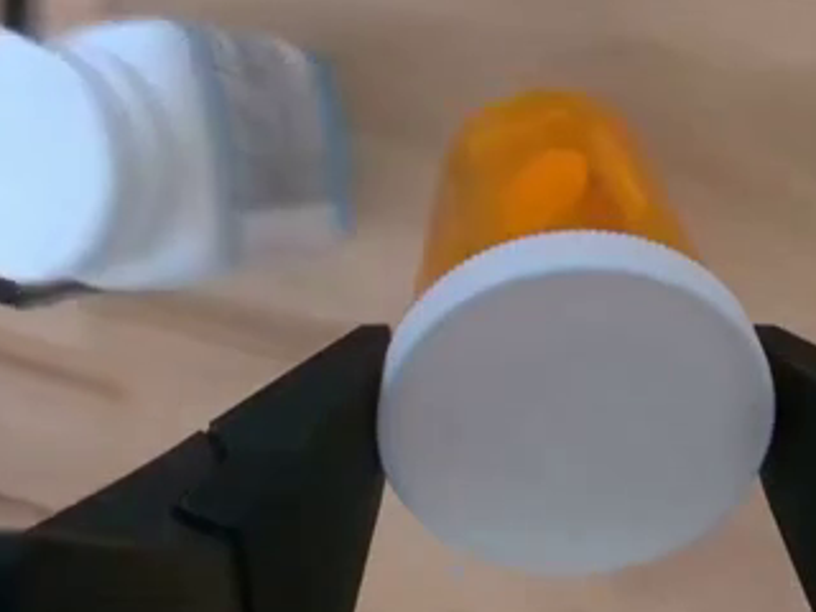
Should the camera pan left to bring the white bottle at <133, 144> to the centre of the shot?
Yes
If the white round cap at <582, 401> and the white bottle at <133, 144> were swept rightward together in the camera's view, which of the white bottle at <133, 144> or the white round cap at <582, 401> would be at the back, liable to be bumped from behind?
The white bottle
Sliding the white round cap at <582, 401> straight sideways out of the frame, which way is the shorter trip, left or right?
Right
